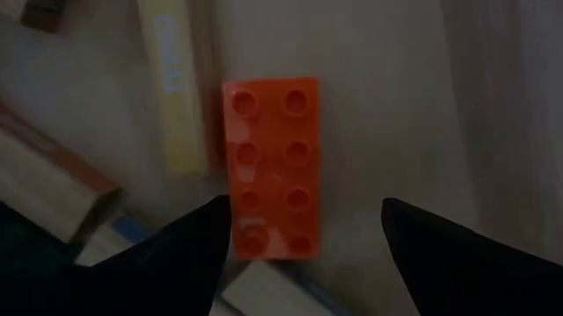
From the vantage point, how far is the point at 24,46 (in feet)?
0.35

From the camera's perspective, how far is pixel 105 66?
0.11 meters

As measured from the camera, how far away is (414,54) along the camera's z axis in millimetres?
106

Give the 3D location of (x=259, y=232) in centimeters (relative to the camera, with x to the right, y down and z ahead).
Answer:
(-0.7, 2.5, 9.6)

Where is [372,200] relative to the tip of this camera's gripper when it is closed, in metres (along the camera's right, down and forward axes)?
(0.027, -0.002, 0.007)

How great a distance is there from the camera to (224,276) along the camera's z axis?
11.7 cm

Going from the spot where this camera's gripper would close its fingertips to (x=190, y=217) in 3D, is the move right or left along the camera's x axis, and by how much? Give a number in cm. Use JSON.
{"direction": "left", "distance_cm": 3.8}

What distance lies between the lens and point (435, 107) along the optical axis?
0.360ft

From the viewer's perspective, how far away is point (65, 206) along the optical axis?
0.11 meters

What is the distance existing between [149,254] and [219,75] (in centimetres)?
7.0

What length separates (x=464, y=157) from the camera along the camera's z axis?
113 millimetres

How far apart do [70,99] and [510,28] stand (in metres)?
0.17

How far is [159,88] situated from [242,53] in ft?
0.11

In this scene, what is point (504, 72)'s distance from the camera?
10.7 centimetres

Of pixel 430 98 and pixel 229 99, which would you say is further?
pixel 430 98

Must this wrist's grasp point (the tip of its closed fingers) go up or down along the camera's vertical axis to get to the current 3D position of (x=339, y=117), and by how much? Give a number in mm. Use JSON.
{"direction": "up", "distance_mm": 35}

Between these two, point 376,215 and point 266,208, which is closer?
point 266,208

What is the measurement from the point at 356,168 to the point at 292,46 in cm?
5.3

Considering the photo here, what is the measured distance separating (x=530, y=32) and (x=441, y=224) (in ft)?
0.28

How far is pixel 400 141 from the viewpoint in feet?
0.37

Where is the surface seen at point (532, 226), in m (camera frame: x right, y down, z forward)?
(0.105, 0.028, 0.118)

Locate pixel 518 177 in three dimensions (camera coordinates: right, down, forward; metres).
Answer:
(0.096, 0.008, 0.114)

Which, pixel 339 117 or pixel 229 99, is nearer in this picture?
pixel 229 99

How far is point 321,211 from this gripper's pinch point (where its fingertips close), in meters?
0.01
